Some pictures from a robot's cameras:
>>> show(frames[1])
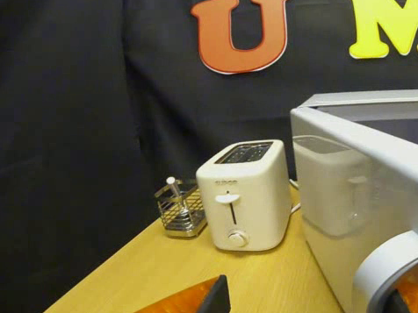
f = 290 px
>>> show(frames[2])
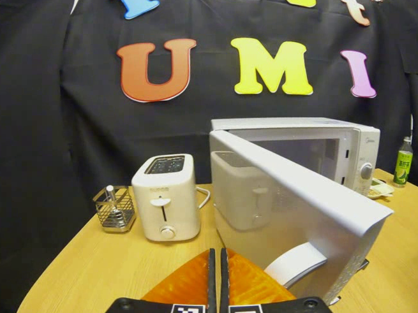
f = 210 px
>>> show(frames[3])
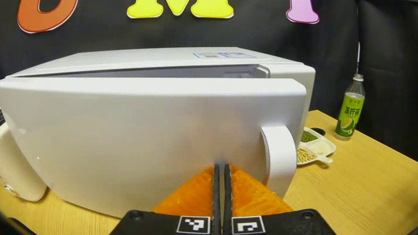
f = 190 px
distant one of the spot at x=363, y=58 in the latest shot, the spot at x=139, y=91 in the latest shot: The spot at x=363, y=58 in the latest shot
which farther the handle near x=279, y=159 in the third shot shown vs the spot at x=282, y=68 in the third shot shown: The spot at x=282, y=68 in the third shot shown
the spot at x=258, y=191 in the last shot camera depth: 10.7 centimetres
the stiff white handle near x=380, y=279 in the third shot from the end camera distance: 9.7 centimetres
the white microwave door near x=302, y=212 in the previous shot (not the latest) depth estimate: 12.0 centimetres
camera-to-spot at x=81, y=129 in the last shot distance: 12.5 centimetres
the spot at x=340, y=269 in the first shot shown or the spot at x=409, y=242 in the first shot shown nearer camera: The spot at x=409, y=242 in the first shot shown
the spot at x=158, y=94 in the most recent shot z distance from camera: 12.1 centimetres
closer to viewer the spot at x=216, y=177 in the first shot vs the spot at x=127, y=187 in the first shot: The spot at x=216, y=177 in the first shot
